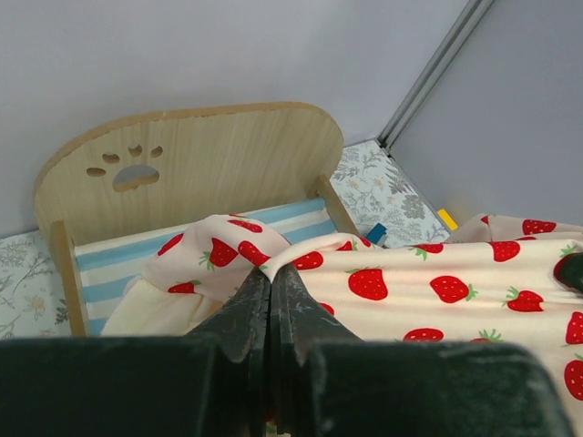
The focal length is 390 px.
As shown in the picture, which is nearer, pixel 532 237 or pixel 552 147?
pixel 532 237

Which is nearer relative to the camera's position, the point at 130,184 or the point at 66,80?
the point at 66,80

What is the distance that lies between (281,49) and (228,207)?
218 millimetres

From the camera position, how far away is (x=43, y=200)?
15.25 inches

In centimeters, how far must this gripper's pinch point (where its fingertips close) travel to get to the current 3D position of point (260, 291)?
4.2

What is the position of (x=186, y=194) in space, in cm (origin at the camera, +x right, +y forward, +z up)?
(-12.9, 47.8, 3.0)

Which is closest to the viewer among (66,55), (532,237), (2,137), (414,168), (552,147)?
(532,237)

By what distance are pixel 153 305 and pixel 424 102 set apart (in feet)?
2.530

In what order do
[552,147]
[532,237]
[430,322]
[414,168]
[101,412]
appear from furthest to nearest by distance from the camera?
[414,168]
[552,147]
[532,237]
[430,322]
[101,412]

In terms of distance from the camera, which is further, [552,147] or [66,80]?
[552,147]

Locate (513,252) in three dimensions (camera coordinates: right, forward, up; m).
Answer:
(0.102, 0.182, -0.016)

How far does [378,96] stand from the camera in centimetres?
74.7

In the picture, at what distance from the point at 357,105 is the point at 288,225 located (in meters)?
0.316

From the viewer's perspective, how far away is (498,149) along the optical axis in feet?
2.342

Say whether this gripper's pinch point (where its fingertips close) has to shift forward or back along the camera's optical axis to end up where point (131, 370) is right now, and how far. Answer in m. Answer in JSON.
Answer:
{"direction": "back", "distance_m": 0.118}

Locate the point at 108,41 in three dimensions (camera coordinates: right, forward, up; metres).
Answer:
(-0.177, 0.374, 0.172)

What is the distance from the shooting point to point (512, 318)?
0.173 metres

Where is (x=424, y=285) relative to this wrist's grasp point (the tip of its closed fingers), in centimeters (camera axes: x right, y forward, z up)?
(6.3, 2.0, -0.8)

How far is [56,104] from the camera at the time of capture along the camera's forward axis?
0.396 metres

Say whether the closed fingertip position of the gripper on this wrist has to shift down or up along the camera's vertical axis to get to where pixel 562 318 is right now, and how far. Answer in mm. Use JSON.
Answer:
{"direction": "down", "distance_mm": 25}

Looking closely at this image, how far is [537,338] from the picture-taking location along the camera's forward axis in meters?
0.175

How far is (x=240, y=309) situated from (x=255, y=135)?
0.367 m

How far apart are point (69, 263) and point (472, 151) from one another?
0.697 metres

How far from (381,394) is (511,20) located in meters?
0.768

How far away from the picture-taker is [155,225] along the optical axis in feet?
1.643

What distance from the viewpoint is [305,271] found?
0.153 meters

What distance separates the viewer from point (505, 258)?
18.1cm
